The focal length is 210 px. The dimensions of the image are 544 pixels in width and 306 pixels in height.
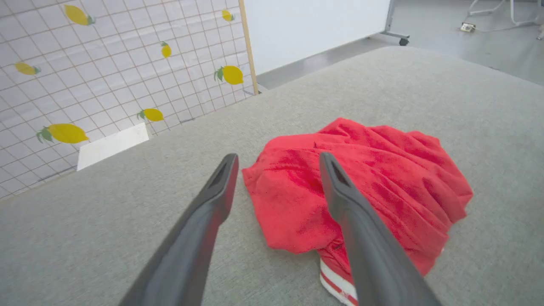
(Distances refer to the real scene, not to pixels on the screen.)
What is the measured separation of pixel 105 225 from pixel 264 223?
17.2 cm

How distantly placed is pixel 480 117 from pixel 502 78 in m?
0.189

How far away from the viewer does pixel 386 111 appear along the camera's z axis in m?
0.308

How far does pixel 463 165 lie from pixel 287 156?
20.8 cm

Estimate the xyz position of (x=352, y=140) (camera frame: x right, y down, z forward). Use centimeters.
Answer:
(8.0, -0.6, 20.6)

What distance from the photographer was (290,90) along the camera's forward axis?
39.0 cm

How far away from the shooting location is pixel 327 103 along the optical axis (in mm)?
339

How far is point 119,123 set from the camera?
2.342 ft

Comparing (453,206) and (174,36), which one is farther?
(174,36)

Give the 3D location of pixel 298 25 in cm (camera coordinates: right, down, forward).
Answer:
(14.7, -64.4, 109.9)

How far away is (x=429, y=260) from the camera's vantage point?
13.9 cm

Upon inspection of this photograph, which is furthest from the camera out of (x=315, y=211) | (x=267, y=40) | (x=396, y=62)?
(x=267, y=40)

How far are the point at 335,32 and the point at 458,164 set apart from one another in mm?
1265

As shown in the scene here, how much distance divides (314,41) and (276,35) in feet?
0.888

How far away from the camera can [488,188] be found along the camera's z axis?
20.4 cm

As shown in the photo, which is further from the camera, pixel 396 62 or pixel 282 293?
pixel 396 62

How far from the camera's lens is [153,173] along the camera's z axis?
0.848 feet

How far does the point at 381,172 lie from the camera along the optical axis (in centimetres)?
16.3

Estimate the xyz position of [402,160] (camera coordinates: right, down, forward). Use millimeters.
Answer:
(108, 12, 169)

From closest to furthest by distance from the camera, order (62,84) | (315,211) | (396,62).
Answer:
1. (315,211)
2. (396,62)
3. (62,84)

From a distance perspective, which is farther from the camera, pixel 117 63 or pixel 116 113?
pixel 116 113

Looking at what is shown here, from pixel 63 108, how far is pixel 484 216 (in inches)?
37.25

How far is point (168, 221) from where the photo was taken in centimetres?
20.3
